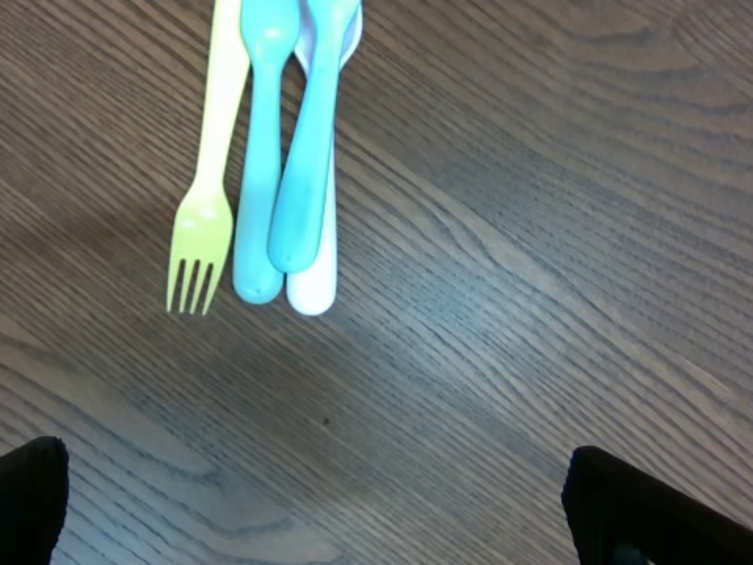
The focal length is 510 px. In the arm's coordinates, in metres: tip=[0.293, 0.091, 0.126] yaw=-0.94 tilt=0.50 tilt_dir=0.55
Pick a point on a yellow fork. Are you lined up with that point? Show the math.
Yellow fork: pixel (201, 229)
Where the gripper would land: (304, 372)
Gap right in the image ~ -0.046 m
Gap up in the image ~ 0.063 m
Image right, in the arm's axes = (cos(yaw), sin(yaw)) = (cos(-0.94), sin(-0.94)) = (0.590, -0.808)
Image up, in the arm's axes = (-sin(yaw), cos(yaw)) = (0.808, 0.590)
Move = gap right * image right + gap up * image up = -0.046 * (0.590, -0.808) + 0.063 * (0.808, 0.590) = (0.024, 0.074) m
Target = tip + move = (0.293, 0.091) + (0.024, 0.074) = (0.317, 0.165) m
Distance to move = sqrt(0.024**2 + 0.074**2) = 0.078 m
Lined up (within 0.02 m)? 0.078 >= 0.02, so no
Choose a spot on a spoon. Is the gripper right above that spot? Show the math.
Spoon: pixel (312, 283)
Where the gripper would land: (304, 372)
Gap right in the image ~ 0.003 m
Gap up in the image ~ 0.040 m
Image right, in the arm's axes = (cos(yaw), sin(yaw)) = (cos(-0.94), sin(-0.94)) = (0.590, -0.808)
Image up, in the arm's axes = (-sin(yaw), cos(yaw)) = (0.808, 0.590)
Move = gap right * image right + gap up * image up = 0.003 * (0.590, -0.808) + 0.040 * (0.808, 0.590) = (0.034, 0.021) m
Target = tip + move = (0.293, 0.091) + (0.034, 0.021) = (0.327, 0.112) m
Distance to move = sqrt(0.034**2 + 0.021**2) = 0.040 m
Lined up (within 0.02 m)? 0.040 >= 0.02, so no
